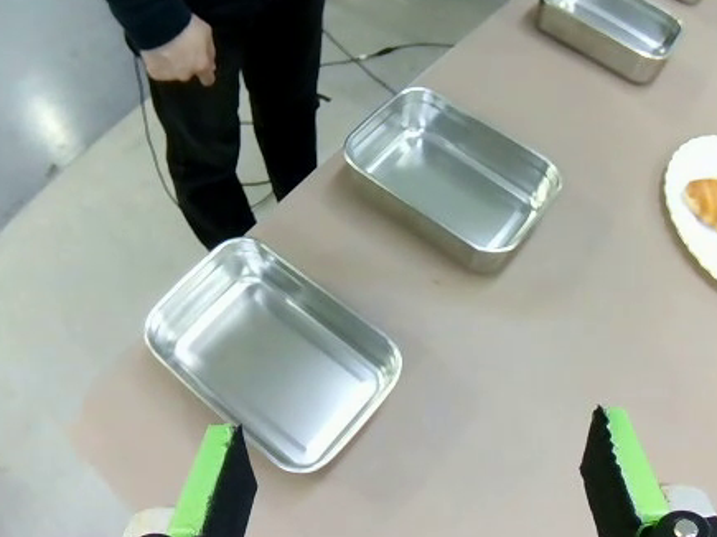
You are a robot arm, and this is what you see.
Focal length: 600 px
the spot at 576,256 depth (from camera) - 552 mm
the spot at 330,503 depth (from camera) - 442 mm
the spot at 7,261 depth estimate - 1581 mm
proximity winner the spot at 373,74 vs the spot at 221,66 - the spot at 221,66
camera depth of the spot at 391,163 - 600 mm
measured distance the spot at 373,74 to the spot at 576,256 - 1488 mm
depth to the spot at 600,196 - 588 mm
